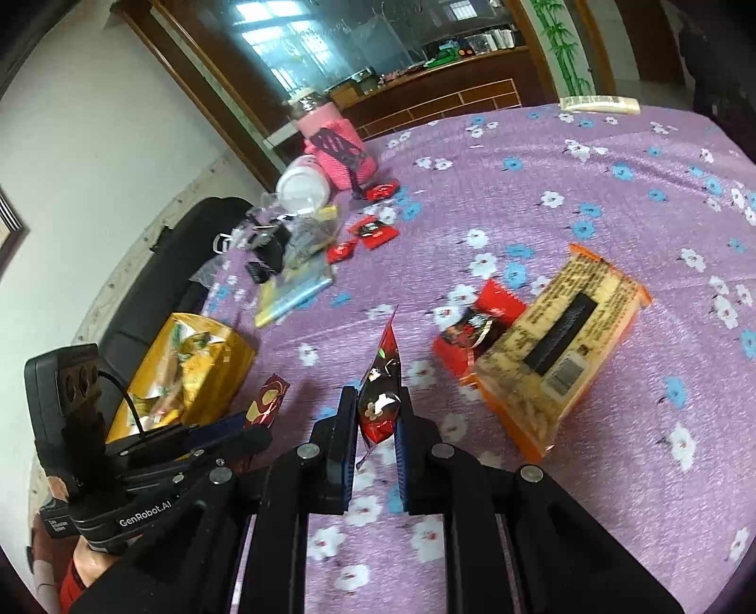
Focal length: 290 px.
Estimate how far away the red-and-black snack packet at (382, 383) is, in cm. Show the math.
True size ≈ 1.5 cm
Endpoints: (362, 382), (400, 384)
Apparent size = sqrt((400 - 362)^2 + (384 - 382)^2) = 38 px
Distance = focal length * true size / apparent size = 290 * 1.5 / 38 = 11.4 cm
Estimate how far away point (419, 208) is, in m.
0.30
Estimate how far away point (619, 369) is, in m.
0.12
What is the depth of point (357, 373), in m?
0.21
